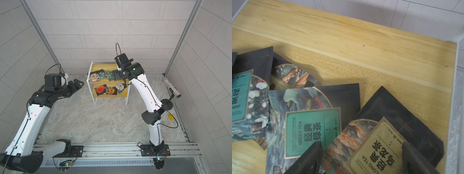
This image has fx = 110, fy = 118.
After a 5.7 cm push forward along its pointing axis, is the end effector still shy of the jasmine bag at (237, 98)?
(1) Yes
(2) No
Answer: (2)
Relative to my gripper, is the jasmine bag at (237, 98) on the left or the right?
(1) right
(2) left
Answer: (2)
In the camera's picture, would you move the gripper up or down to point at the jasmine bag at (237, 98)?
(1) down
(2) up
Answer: (2)
